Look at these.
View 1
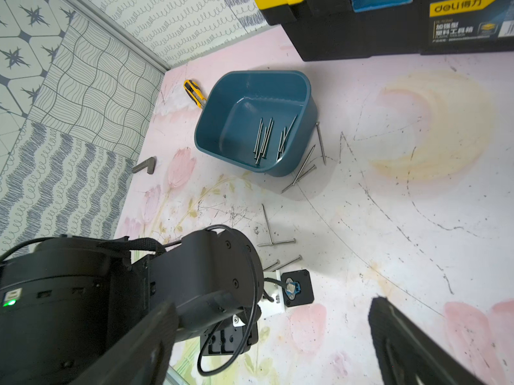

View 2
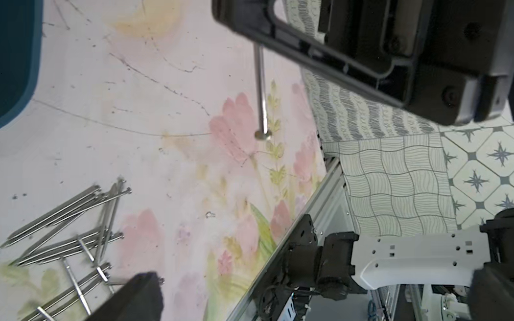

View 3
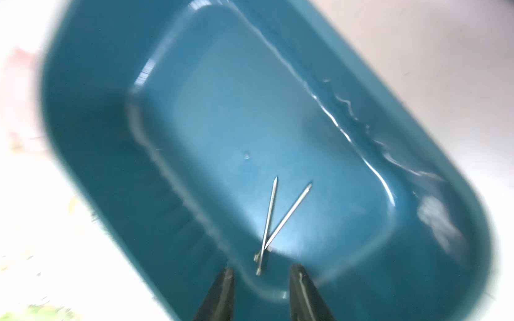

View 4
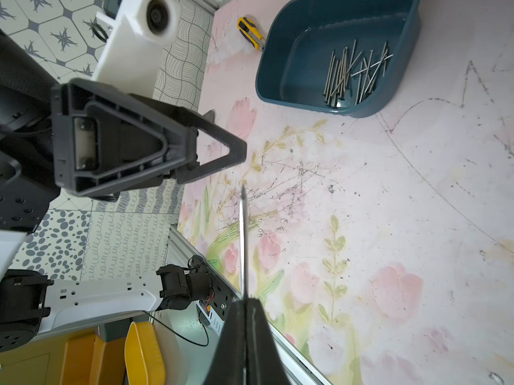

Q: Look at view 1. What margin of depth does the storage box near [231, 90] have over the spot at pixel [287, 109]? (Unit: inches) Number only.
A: 2.5
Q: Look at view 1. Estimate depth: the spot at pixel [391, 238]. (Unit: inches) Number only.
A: 10.3
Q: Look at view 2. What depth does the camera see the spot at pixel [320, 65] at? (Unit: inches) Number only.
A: 4.4
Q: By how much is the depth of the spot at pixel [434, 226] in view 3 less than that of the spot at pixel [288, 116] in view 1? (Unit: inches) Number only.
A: 11.6
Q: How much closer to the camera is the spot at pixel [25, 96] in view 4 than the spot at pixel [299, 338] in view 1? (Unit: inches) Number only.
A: 5.6
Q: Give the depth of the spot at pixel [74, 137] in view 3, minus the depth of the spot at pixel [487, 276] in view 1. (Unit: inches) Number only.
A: -2.3
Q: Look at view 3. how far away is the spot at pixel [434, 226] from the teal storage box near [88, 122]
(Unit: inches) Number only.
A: 9.1
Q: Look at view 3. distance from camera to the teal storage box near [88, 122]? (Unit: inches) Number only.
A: 6.2
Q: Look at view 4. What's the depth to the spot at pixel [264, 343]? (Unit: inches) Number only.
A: 2.8
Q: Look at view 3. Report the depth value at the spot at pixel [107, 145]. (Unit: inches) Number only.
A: 6.5
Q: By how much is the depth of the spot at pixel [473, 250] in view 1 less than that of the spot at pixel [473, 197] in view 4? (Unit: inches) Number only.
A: 1.6
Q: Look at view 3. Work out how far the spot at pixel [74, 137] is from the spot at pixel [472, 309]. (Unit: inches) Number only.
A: 9.3
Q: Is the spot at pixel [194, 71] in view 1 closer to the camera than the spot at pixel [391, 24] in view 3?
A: no
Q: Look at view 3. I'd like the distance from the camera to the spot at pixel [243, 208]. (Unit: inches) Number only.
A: 6.9
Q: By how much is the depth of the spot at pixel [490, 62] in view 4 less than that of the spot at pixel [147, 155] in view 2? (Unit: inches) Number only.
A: 6.3
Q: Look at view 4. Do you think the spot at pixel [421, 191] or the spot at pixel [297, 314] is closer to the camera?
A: spot at pixel [421, 191]
